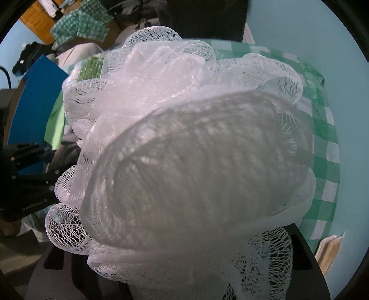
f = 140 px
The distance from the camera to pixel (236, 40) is 73.6 cm.
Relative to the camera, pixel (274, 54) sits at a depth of 19.7 cm.
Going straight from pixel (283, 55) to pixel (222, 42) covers 14.1 cm.
